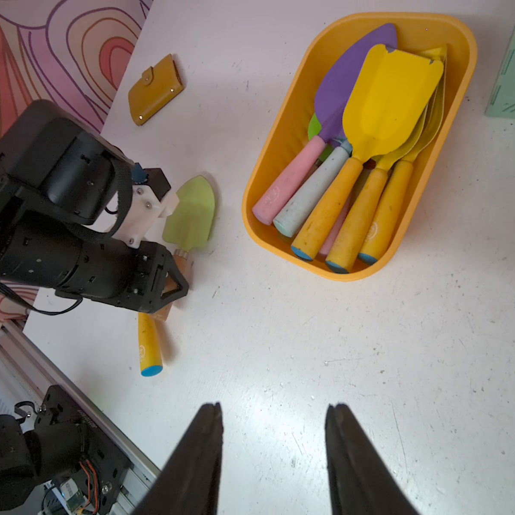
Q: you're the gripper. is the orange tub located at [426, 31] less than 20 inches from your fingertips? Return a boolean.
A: true
